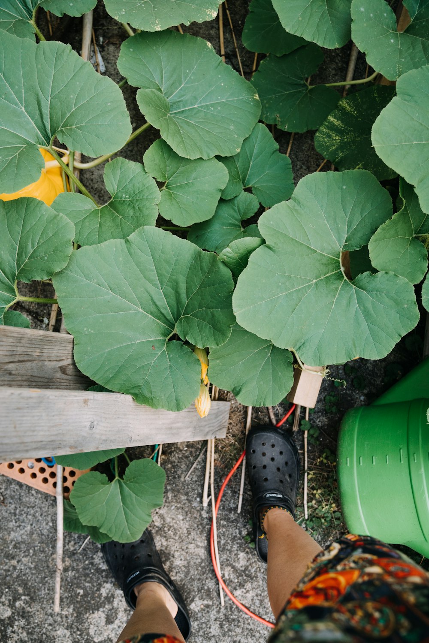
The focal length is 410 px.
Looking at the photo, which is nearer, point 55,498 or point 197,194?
point 197,194

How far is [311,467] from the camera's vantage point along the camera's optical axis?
224 cm

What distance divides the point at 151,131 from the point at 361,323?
1.42 meters

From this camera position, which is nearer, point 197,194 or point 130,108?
point 197,194

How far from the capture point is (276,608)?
4.82 ft

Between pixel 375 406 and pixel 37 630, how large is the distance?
7.01 ft

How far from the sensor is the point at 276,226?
142cm

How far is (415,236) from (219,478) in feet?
5.14

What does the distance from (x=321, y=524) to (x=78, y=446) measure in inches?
60.1

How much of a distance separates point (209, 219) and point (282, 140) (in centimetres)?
66

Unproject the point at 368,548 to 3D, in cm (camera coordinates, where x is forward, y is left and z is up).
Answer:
(78, -29, -43)

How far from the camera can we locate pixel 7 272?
1.50 metres

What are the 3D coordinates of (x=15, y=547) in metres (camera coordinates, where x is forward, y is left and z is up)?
(2.27, 1.09, -1.24)

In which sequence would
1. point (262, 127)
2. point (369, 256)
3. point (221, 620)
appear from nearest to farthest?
point (369, 256) → point (262, 127) → point (221, 620)

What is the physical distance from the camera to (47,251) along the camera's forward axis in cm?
145

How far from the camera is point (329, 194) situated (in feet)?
4.75

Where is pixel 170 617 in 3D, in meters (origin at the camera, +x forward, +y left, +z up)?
(1.76, 0.19, -1.26)

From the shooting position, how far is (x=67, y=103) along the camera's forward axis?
1502 millimetres

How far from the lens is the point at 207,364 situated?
5.60 feet

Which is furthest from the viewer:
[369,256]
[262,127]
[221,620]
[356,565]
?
[221,620]

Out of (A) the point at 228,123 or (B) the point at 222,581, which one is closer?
(A) the point at 228,123

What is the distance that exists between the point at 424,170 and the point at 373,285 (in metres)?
0.38

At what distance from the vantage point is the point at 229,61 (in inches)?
82.0
